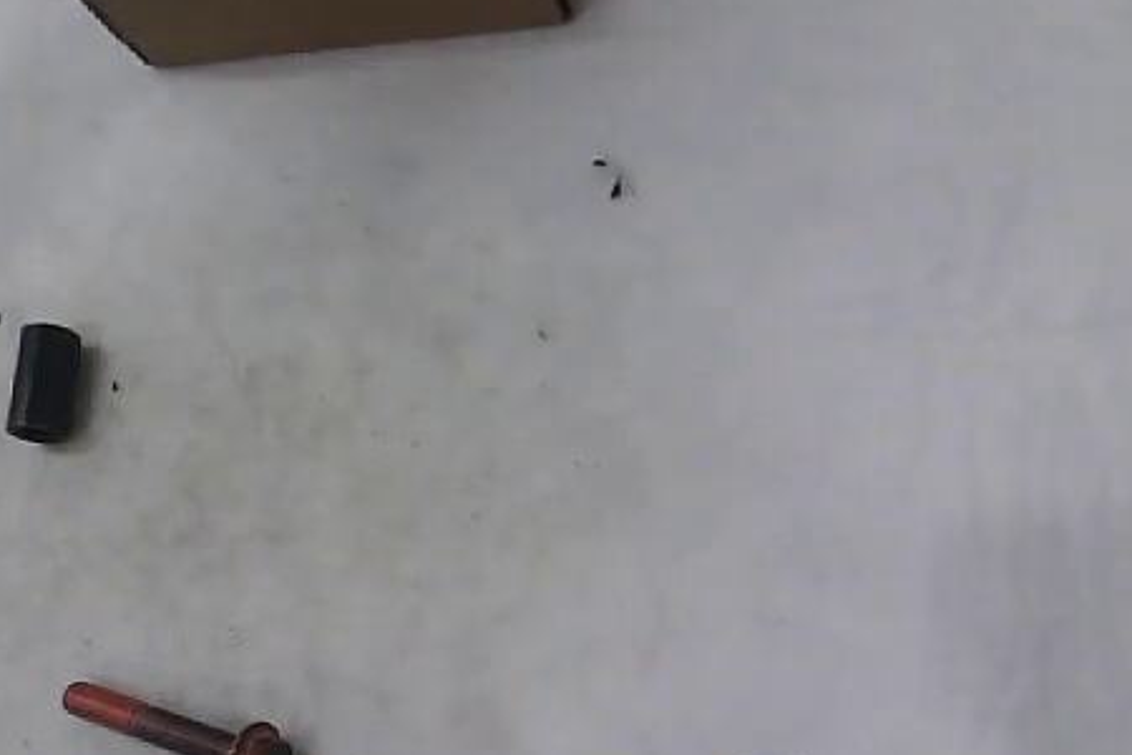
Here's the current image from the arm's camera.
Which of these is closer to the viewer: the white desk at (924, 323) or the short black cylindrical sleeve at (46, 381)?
the white desk
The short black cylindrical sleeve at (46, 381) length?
About 0.036 m, I think.
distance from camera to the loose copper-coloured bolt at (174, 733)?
Somewhere near 0.337 m.
